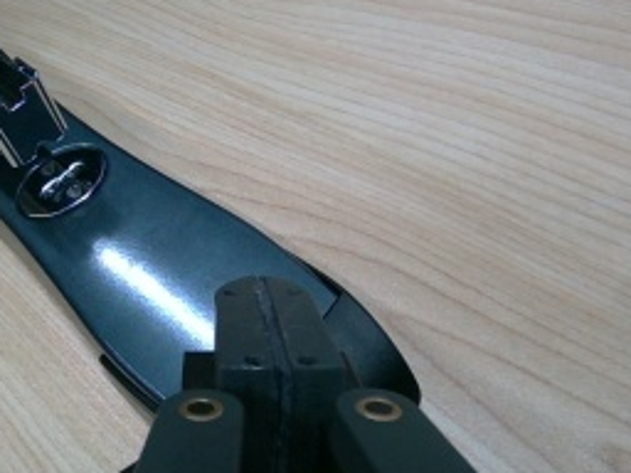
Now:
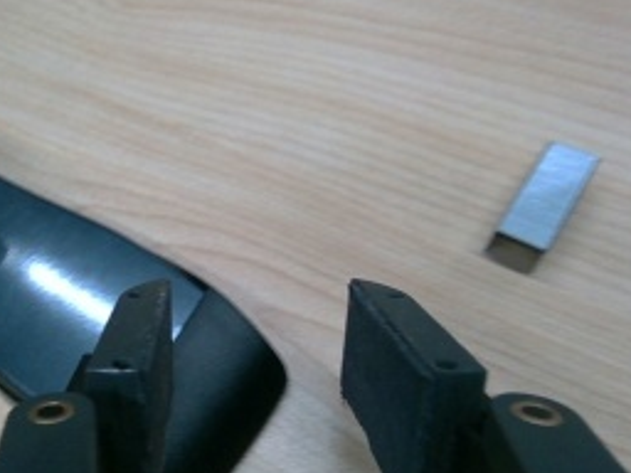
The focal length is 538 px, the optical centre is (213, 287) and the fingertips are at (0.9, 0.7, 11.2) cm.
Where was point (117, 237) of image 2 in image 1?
[243, 225]
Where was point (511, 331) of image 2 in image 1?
out of view
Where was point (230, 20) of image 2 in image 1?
[367, 7]
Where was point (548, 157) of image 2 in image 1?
out of view
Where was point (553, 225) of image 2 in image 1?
out of view
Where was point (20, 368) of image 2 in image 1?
[135, 350]
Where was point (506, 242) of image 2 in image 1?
out of view
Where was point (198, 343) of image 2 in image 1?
[331, 347]
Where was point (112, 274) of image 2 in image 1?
[237, 264]
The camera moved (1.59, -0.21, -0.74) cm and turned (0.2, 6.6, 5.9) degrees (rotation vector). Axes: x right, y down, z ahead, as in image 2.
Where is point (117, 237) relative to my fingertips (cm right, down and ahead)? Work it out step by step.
In image 1: (243, 225)
Lens distortion: small
Corrected for the turn = (243, 225) rotated by (-0.2, -6.6, -5.9) degrees = (175, 227)
Parallax in x = 175 − 117 = 58 px
Pixels from centre = 175 − 213 = -38 px
Depth = (focal length × move right − pixels from centre × move ahead) ÷ parallax = (538 × 1.59 − (-38) × (-0.74)) ÷ 58 = (855.42 − 28.12) ÷ 58 = 827.3 ÷ 58 = 14.3 cm
Right of the camera = (x − centre x) × depth ÷ focal length = (117 − 213) × 14.3 ÷ 538 = -2.6 cm
Down from the camera = (y − centre y) × depth ÷ focal length = (237 − 287) × 14.3 ÷ 538 = -1.3 cm
From the fingertips = (right, down, depth) − fingertips = (-2.6, -1.3, 14.3) − (0.9, 0.7, 11.2) = (-3.5, -2.0, 3.1) cm
Between the fingers? no
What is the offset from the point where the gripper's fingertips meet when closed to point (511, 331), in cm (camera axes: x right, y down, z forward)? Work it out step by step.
In image 1: out of view, so can't triangulate
Depth ≈ 12.8 cm
Right of the camera = (x − centre x) × depth ÷ focal length = (511 − 213) × 12.8 ÷ 538 = 7.1 cm
Down from the camera = (y − centre y) × depth ÷ focal length = (331 − 287) × 12.8 ÷ 538 = 1.0 cm
From the fingertips = (right, down, depth) − fingertips = (7.1, 1.0, 12.8) − (0.9, 0.7, 11.2) = (6.2, 0.3, 1.6) cm
Between the fingers? no
